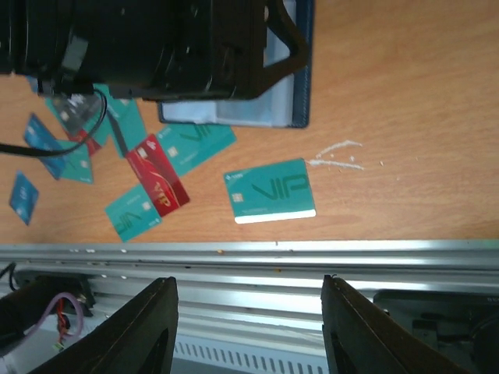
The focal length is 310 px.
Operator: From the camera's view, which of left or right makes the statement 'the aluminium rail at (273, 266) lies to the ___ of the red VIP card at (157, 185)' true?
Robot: right
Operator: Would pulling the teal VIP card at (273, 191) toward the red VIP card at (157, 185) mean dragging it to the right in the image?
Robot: no
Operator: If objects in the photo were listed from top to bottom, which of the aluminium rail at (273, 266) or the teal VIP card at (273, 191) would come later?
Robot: the aluminium rail
